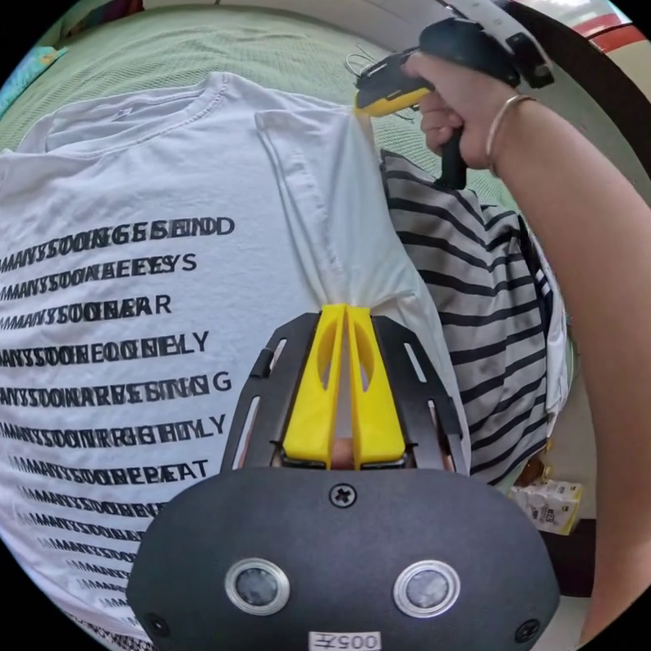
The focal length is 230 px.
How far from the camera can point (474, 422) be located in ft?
0.680

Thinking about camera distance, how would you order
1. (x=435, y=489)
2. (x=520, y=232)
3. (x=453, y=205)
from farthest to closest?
(x=520, y=232)
(x=453, y=205)
(x=435, y=489)

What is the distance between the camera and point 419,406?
0.073 m

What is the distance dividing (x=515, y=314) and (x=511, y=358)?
0.073m

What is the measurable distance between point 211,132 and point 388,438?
0.281m

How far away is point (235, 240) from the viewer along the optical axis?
16.8 centimetres

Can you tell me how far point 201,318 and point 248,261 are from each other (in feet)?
0.182

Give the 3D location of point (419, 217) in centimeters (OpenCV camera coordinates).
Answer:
(9.9, -11.5, 21.5)

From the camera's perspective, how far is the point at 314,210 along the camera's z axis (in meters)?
0.193

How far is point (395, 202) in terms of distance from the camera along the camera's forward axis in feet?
0.688

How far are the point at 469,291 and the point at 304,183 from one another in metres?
0.217

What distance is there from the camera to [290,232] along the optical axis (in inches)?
7.56

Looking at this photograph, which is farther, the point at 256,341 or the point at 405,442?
the point at 256,341

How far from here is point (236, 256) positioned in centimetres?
16.8

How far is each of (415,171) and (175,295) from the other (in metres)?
0.272

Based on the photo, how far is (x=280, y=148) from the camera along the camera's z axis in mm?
196

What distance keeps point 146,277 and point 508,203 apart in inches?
32.65

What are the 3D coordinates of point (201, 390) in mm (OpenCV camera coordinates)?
(-88, 45, 147)

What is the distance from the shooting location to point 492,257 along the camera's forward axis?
28.1cm

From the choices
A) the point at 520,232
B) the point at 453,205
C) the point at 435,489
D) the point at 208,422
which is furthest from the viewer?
the point at 520,232

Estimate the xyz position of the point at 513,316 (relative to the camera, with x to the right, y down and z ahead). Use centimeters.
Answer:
(27.7, -1.2, 27.0)

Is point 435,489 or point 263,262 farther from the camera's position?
point 263,262

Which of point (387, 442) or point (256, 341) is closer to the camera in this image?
point (387, 442)
